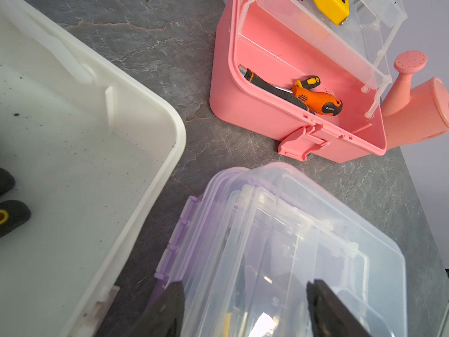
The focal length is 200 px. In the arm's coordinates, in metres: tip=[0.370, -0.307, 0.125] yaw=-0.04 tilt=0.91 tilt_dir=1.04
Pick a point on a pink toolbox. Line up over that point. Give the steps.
Pink toolbox: at (256, 43)
Spot straight below the gripper: (178, 270)
Gap right in the picture ≈ 0.085 m
Gap up in the picture ≈ 0.289 m
Picture right, in the arm's axes = (cos(yaw), sin(yaw)) = (cos(-0.04), sin(-0.04)) = (0.999, -0.040)
Picture up, in the arm's axes = (-sin(yaw), cos(yaw)) = (0.040, 0.999)
Move = gap right × picture right + gap up × picture up = 0.085 × (0.999, -0.040) + 0.289 × (0.040, 0.999) = (0.096, 0.285) m
Goal = tip + move = (0.370, -0.307) + (0.096, 0.285) = (0.466, -0.022) m
Length of the move = √(0.096² + 0.285²) = 0.301 m
Lined up already (within 0.02 m)? 0.301 ≥ 0.02, so no
